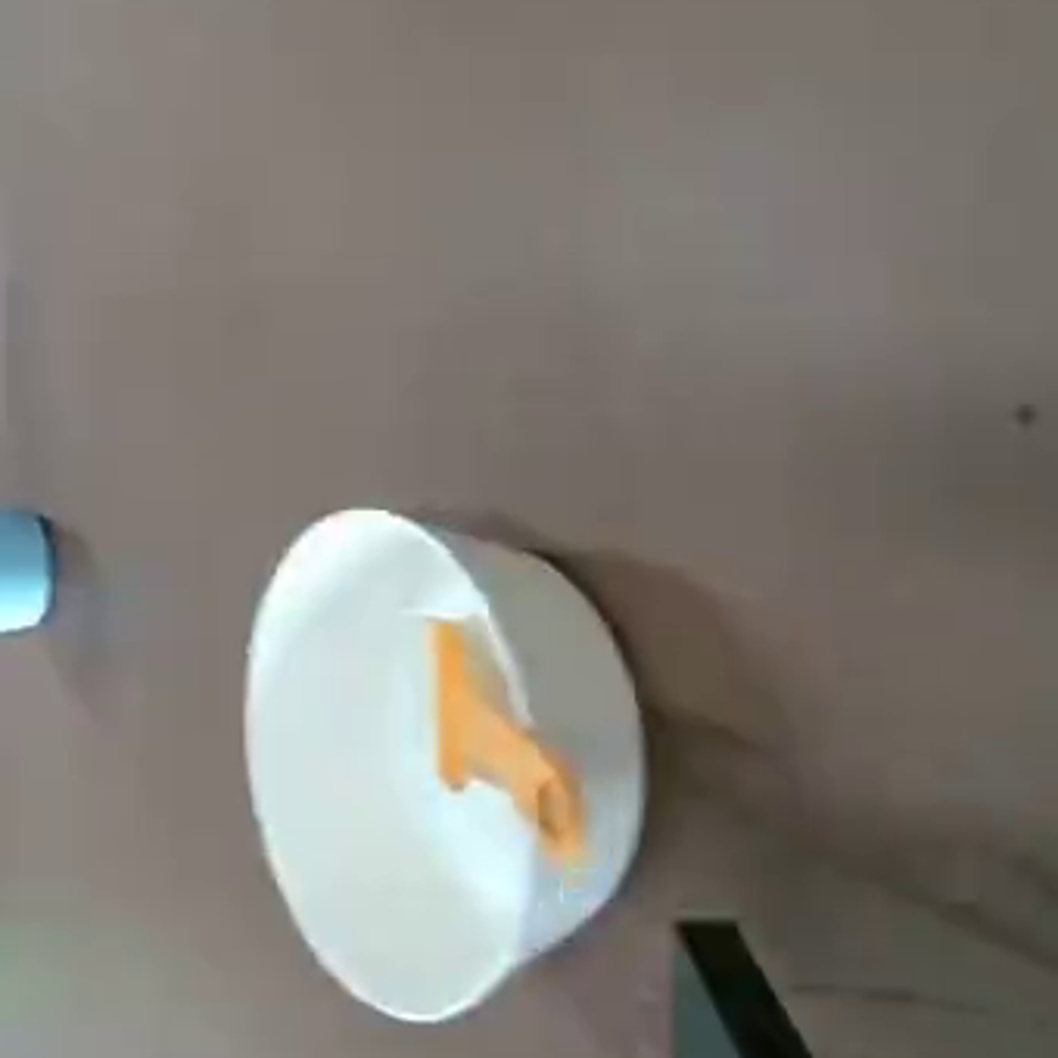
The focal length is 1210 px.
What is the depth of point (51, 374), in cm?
58.9
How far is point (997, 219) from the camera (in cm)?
20.7
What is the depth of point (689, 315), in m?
0.263
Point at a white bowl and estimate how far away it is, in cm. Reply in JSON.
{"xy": [421, 891], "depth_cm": 30.9}
